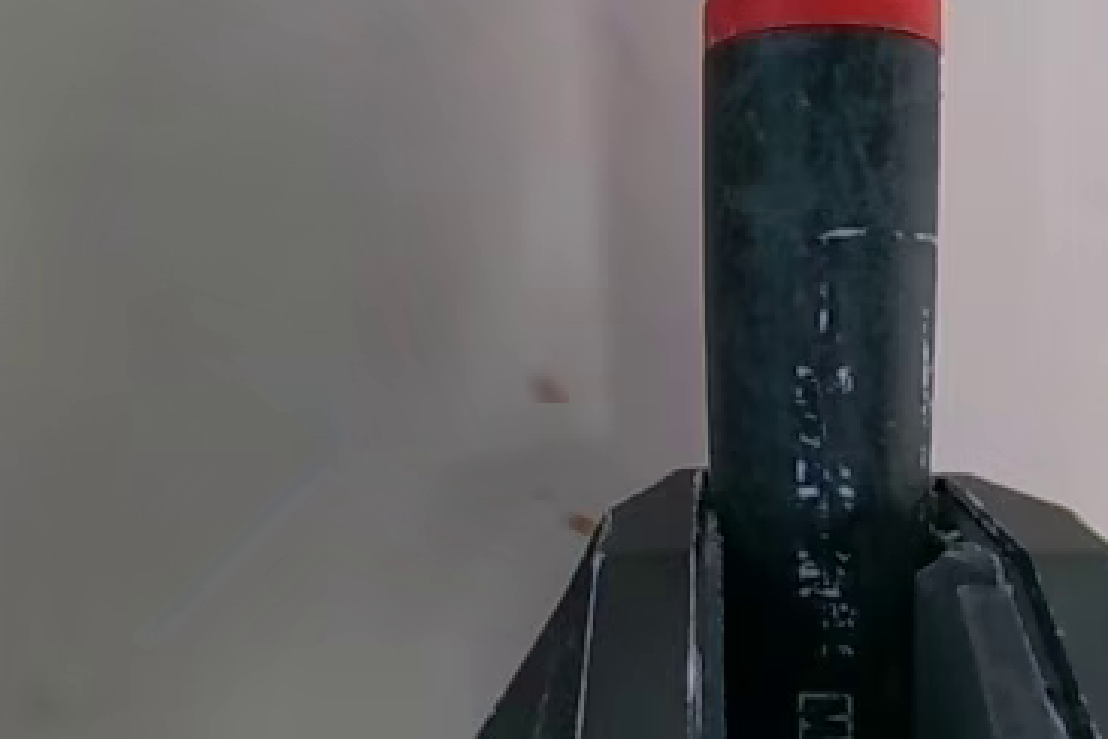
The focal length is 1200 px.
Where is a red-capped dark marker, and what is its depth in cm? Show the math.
Position in the image: (824, 10)
Endpoints: (709, 402), (930, 402)
Span in pixels = 930 - 709 = 221 px
Real span ≈ 1.6 cm
Depth = focal length × real span / span in pixels = 1200 × 1.6 / 221 = 8.7 cm
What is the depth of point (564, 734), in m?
0.066
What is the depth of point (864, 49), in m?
0.082
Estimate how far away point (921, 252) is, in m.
0.085
